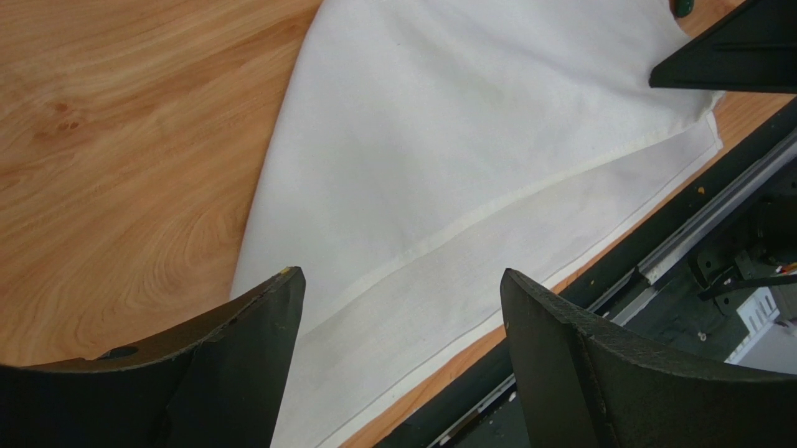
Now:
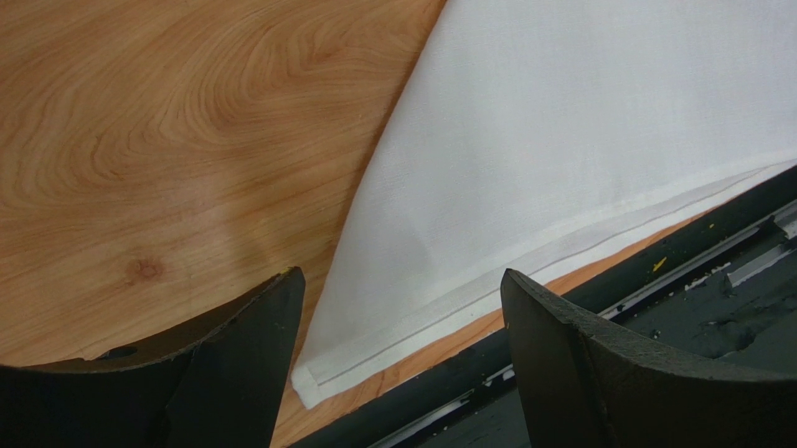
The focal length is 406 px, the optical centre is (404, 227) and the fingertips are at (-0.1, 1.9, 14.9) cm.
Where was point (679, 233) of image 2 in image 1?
[568, 291]
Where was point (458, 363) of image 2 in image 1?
[398, 438]
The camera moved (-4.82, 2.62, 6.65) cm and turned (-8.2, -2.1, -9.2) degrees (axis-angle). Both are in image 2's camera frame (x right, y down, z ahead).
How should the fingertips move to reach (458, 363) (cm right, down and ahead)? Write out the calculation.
Match in image 1: (398, 438)
Lens distortion: small
Corrected for the turn = (398, 438) rotated by (8.2, 2.1, 9.2) degrees = (386, 367)
Disparity in x = 386 - 458 = -72 px
Pixels from centre = 386 - 404 = -18 px
Depth = (focal length * move right - pixels from centre * move ahead) / disparity = (406 * (-4.82) - (-18) * 6.65) / (-72) = (-1956.92 - (-119.7)) / (-72) = -1837.22 / (-72) = 25.5 cm
Right of the camera = (x - centre x) * depth / focal length = (458 - 404) * 25.5 / 406 = 3.4 cm
Down from the camera = (y - centre y) * depth / focal length = (363 - 227) * 25.5 / 406 = 8.5 cm
From the fingertips = (right, down, depth) - fingertips = (3.4, 8.5, 25.5) - (-0.1, 1.9, 14.9) = (3.5, 6.6, 10.6) cm
Between the fingers? no
